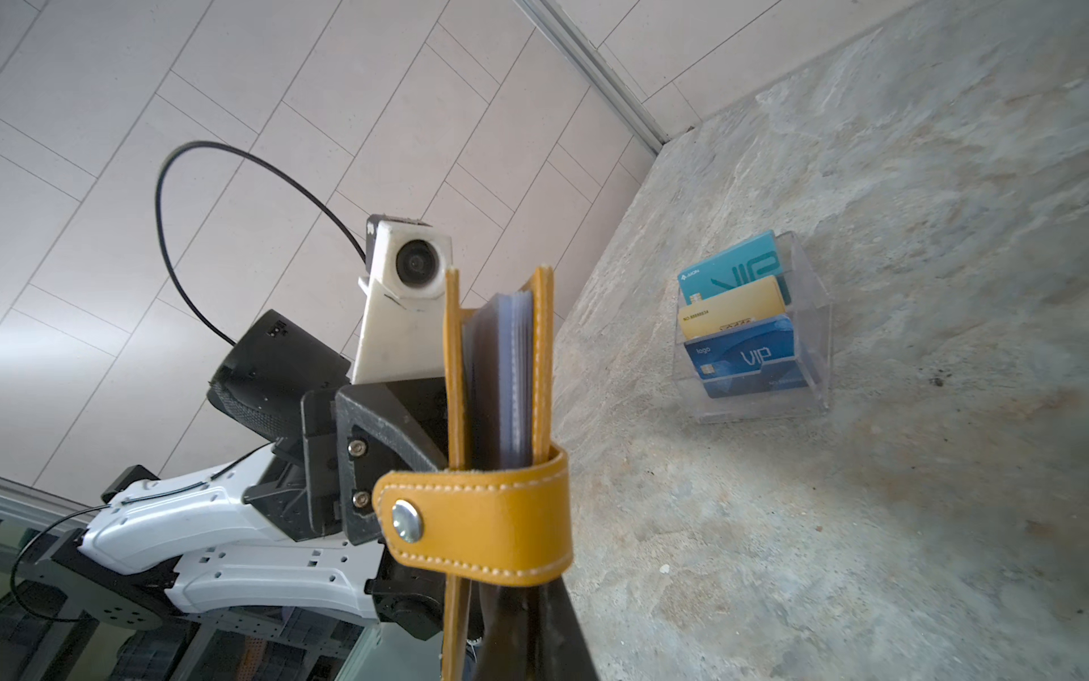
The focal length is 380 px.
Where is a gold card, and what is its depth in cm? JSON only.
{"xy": [736, 307], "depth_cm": 31.9}
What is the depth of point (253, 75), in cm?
56.4
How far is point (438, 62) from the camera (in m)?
0.642
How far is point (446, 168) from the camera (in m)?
0.674
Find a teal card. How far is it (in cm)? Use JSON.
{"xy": [736, 265], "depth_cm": 32.9}
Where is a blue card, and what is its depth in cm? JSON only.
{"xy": [749, 356], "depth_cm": 30.9}
